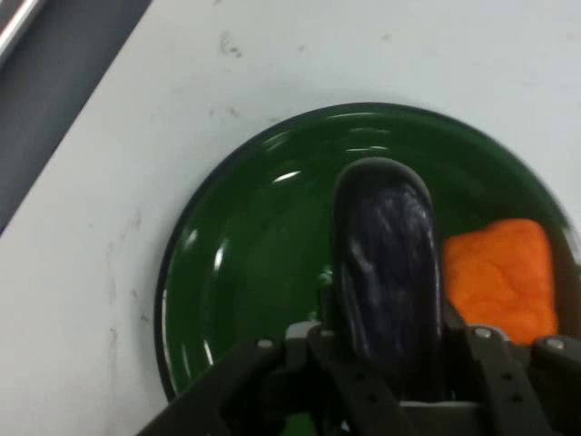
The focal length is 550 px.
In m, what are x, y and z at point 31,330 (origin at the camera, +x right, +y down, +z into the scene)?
(-0.144, 0.063, 0.308)

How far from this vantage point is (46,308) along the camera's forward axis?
1.018ft

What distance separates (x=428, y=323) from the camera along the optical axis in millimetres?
144

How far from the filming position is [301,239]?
31.4 cm

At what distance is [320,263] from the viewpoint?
31.1 centimetres

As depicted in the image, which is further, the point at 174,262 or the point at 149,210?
the point at 149,210

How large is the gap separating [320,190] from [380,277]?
177 millimetres

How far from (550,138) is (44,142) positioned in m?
0.306

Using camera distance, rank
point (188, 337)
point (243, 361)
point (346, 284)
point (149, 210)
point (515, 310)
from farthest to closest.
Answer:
point (149, 210)
point (188, 337)
point (515, 310)
point (346, 284)
point (243, 361)

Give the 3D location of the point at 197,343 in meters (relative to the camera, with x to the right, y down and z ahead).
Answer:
(-0.050, 0.067, 0.292)

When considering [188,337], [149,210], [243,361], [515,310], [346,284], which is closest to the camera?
[243,361]

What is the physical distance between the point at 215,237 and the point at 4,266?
4.85 inches

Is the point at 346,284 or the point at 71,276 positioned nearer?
the point at 346,284

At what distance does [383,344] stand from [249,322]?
170 millimetres

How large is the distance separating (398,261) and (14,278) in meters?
0.252

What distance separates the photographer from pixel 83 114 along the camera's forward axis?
0.335m

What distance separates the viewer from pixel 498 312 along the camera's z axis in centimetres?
25.6

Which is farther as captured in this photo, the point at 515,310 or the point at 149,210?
the point at 149,210

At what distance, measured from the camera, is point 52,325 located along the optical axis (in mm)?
308

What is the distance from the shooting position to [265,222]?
0.313 metres

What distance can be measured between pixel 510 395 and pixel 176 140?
0.266 meters

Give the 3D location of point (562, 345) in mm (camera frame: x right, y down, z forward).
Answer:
(67, 32, 137)

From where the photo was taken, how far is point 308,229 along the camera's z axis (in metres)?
0.315
